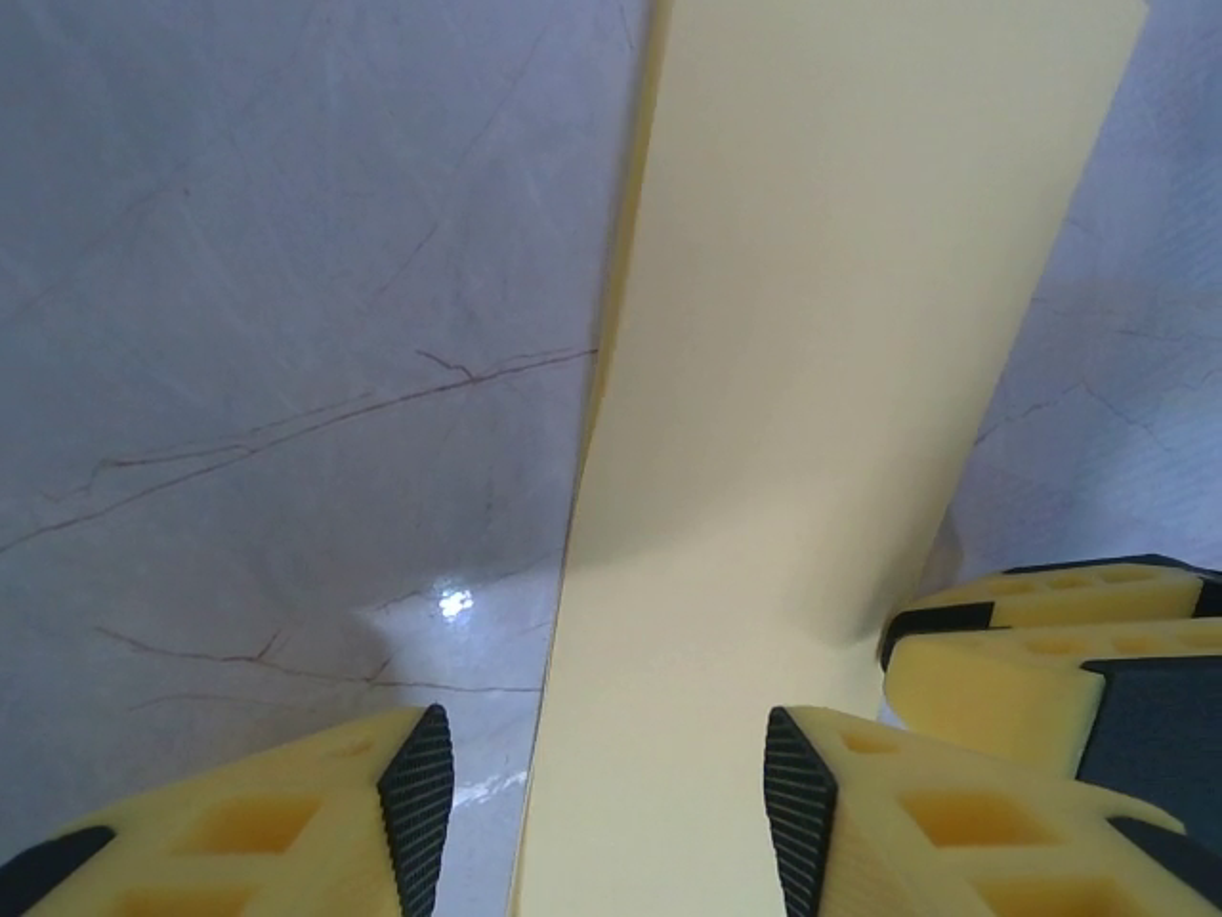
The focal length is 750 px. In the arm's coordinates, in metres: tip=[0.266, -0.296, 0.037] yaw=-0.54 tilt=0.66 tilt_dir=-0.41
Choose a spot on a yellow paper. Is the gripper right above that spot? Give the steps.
Yellow paper: pixel (863, 167)
Going straight down, the gripper lands at: (522, 667)
Gap right in the picture ≈ 0.063 m
Gap up in the picture ≈ 0.067 m
Picture right, in the arm's axes = (cos(yaw), sin(yaw)) = (cos(-0.54), sin(-0.54)) = (0.858, -0.514)
Picture up, in the arm's axes = (-sin(yaw), cos(yaw)) = (0.514, 0.858)
Move = gap right × picture right + gap up × picture up = 0.063 × (0.858, -0.514) + 0.067 × (0.514, 0.858) = (0.088, 0.025) m
New position = tip + move = (0.266, -0.296) + (0.088, 0.025) = (0.354, -0.271) m
Distance to move = √(0.088² + 0.025²) = 0.091 m
Lined up (within 0.02 m)? 0.091 ≥ 0.02, so no
